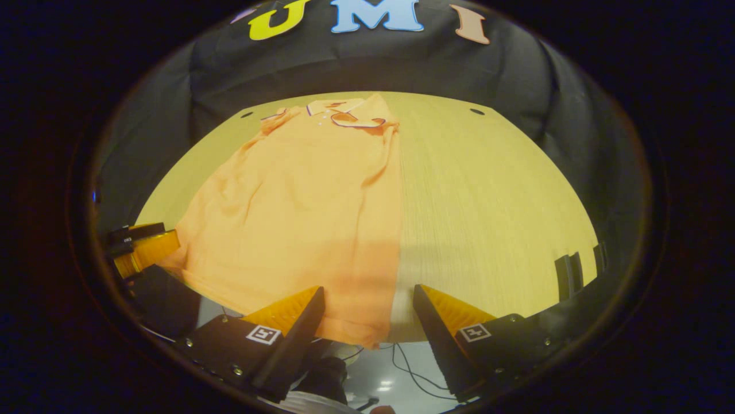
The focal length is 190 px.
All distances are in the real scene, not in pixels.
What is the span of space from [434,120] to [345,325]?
0.464m

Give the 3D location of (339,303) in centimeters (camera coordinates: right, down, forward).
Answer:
(-2.5, 9.2, 14.3)

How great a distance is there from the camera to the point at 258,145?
30.1cm

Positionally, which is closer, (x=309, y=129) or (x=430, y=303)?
(x=430, y=303)

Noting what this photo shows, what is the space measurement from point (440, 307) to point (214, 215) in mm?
290

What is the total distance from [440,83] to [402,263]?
74.5 centimetres

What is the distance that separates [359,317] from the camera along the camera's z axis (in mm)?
135

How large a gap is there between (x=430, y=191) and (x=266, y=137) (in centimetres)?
34.6

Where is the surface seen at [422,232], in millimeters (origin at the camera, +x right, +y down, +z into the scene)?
(58, 24, 188)

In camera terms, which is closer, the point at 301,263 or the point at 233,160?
the point at 301,263

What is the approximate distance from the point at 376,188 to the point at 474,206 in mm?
129

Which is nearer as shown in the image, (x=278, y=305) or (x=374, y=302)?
(x=278, y=305)

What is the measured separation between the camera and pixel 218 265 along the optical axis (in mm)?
153

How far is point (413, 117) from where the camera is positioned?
376mm

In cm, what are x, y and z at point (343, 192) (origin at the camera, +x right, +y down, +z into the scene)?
(-3.0, -2.7, 22.1)

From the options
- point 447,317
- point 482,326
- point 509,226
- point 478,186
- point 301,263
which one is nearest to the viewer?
point 482,326

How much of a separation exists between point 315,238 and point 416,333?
0.143m

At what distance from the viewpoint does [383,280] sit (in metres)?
0.157

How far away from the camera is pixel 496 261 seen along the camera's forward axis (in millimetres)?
160

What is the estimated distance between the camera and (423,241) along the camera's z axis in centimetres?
18.1

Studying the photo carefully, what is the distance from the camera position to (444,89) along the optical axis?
521mm

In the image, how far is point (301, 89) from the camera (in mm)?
564

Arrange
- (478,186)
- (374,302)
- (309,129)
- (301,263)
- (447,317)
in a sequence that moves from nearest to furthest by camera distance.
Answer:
1. (447,317)
2. (374,302)
3. (301,263)
4. (478,186)
5. (309,129)
